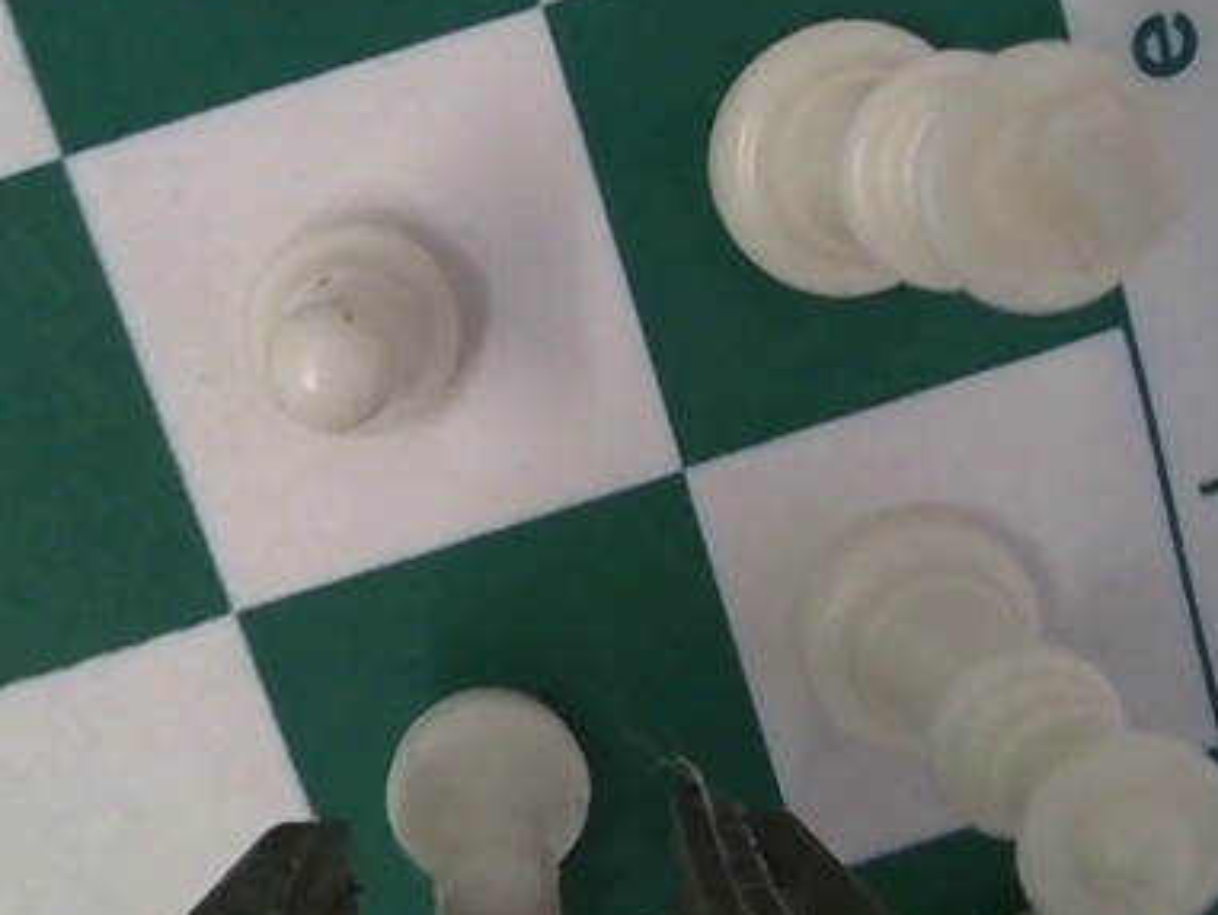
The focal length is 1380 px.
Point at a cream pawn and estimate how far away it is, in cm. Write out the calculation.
Pixel: (490, 814)
Endpoints: (387, 805), (570, 852)
Size in the image = √((570 - 387)² + (852 - 805)²) = 189 px
Physical size ≈ 1.5 cm
Distance from the camera = focal length · physical size / size in the image = 1380 · 1.5 / 189 = 11.0 cm
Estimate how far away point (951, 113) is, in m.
0.069
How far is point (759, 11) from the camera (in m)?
0.102
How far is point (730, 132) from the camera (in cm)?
9.9
